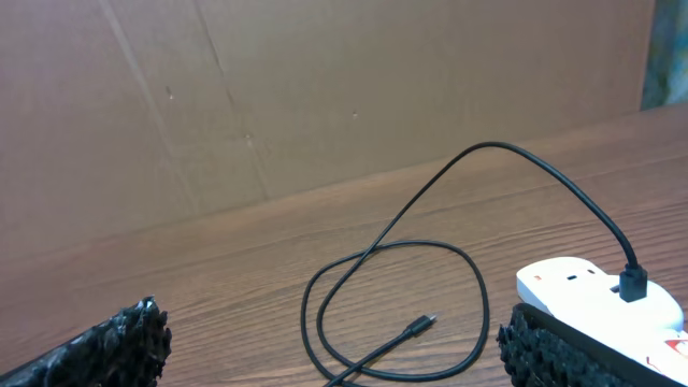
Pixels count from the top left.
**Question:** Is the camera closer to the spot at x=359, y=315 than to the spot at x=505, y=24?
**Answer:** Yes.

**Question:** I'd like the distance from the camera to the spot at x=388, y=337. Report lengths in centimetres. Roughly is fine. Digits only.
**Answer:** 31

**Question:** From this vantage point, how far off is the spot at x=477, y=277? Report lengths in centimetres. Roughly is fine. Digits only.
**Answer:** 35

